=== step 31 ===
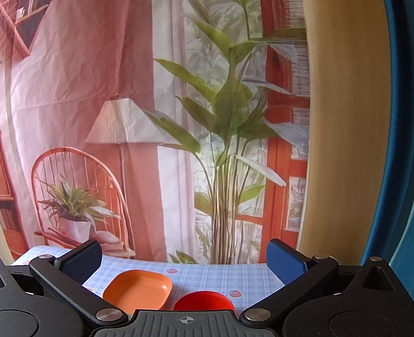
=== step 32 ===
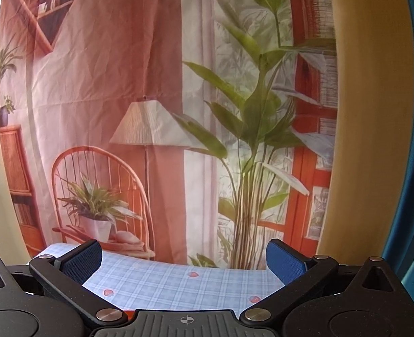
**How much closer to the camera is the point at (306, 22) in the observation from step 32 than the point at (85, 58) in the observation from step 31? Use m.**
0.112 m.

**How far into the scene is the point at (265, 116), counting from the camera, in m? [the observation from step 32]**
0.605 m.

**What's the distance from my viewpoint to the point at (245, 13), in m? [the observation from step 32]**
0.543 m.

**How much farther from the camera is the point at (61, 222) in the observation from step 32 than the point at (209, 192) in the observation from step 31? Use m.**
0.190 m.

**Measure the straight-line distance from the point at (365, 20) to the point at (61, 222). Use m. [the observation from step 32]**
1.218 m.

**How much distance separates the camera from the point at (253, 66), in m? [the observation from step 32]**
0.579 m.

